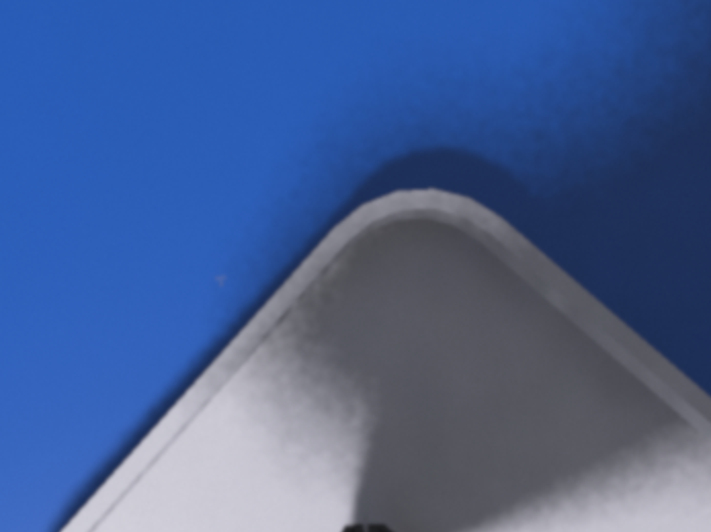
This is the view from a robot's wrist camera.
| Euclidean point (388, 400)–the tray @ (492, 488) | 2.2 cm |
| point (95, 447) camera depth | 16.8 cm |
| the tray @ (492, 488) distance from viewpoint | 16.5 cm |
